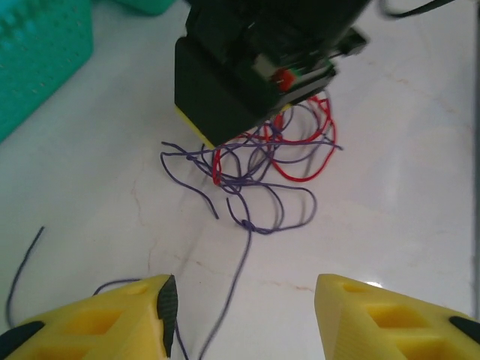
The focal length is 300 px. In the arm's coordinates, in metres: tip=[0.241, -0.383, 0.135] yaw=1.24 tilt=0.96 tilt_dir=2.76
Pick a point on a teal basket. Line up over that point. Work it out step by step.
Teal basket: at (37, 52)
Spot straight below the gripper: (232, 318)
Error right in the image ≈ -0.146 m
Error up in the image ≈ 0.171 m
Image right, in the arm's axes = (cos(yaw), sin(yaw)) = (cos(1.24), sin(1.24)) = (0.325, 0.946)
Image up, in the arm's axes = (-sin(yaw), cos(yaw)) = (-0.946, 0.325)
Move = error right · image right + error up · image up = -0.146 · (0.325, 0.946) + 0.171 · (-0.946, 0.325) = (-0.209, -0.083) m
New position = tip + move = (0.241, -0.383) + (-0.209, -0.083) = (0.032, -0.466) m
Length of the move = √((-0.209)² + (-0.083)²) = 0.225 m
Already lined up (within 0.02 m)? 0.225 ≥ 0.02, so no
